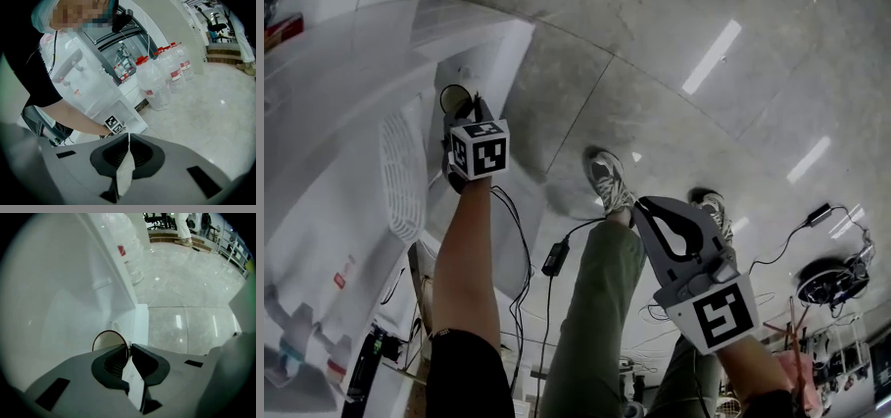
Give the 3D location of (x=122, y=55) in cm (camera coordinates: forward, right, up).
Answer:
(103.1, -12.9, 93.7)

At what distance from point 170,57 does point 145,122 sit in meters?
0.725

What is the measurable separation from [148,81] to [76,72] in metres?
0.513

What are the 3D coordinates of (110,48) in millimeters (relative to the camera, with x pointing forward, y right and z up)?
(869, -341, 1006)

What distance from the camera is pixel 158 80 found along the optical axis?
1.484ft

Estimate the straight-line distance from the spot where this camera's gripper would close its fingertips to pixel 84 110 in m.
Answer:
0.369

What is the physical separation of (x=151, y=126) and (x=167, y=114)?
19.4 centimetres

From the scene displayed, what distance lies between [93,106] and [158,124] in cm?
53.6

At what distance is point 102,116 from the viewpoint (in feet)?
1.254

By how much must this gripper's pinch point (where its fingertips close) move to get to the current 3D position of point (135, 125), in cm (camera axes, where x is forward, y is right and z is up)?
(43.3, 6.2, -16.8)

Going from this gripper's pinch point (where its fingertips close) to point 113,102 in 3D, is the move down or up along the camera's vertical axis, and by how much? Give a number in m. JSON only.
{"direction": "up", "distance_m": 0.048}

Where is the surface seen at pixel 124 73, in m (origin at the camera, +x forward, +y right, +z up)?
(0.744, -0.063, 0.370)

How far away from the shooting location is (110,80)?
314 millimetres

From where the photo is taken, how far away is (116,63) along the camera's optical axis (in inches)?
40.79

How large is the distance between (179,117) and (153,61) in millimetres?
514

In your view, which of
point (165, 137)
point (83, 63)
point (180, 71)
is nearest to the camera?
point (83, 63)

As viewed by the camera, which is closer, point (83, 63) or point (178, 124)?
point (83, 63)

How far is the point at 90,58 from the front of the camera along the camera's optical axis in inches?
9.74

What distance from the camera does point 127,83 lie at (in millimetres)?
737

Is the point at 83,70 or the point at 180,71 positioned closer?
the point at 83,70

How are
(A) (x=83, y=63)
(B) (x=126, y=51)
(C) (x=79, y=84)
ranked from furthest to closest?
(B) (x=126, y=51), (C) (x=79, y=84), (A) (x=83, y=63)

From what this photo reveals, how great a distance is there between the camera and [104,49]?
825 mm

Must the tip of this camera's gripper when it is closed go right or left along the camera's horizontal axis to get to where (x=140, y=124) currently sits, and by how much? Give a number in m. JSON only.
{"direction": "right", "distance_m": 0.118}

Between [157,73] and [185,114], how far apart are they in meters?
0.419

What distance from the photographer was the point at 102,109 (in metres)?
0.359

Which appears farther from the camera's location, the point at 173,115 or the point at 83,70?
the point at 173,115

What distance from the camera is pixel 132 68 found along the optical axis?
119.8cm
